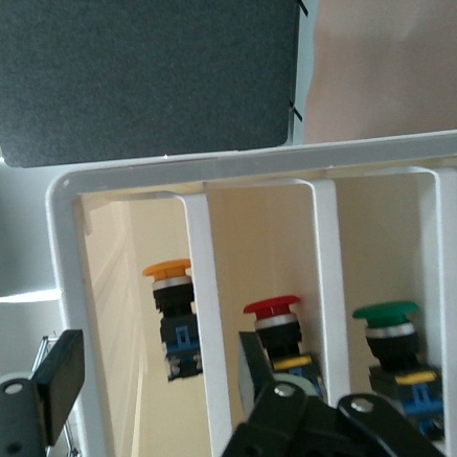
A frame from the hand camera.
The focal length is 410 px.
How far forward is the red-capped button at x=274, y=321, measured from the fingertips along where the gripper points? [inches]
3.8
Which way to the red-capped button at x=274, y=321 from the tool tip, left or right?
right
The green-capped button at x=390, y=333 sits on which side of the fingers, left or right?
right
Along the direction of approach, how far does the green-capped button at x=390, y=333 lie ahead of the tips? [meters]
0.077
